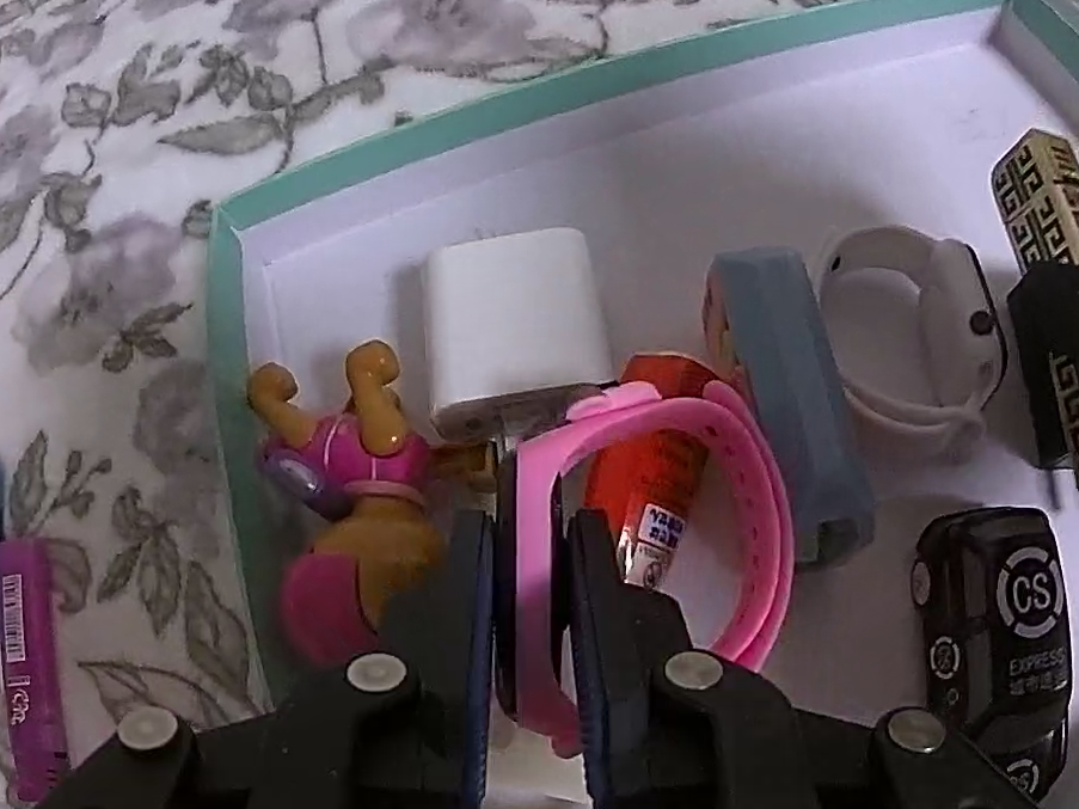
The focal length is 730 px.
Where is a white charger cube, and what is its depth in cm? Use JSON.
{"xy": [513, 319], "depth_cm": 16.5}
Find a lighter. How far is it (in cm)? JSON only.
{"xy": [1068, 241], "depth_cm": 12.3}
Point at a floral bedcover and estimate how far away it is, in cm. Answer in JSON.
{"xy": [47, 194], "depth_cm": 25.2}
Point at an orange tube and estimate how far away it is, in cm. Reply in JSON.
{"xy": [650, 469], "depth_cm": 14.5}
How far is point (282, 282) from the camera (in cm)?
21.1
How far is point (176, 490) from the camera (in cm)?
18.9
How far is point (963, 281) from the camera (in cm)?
14.5
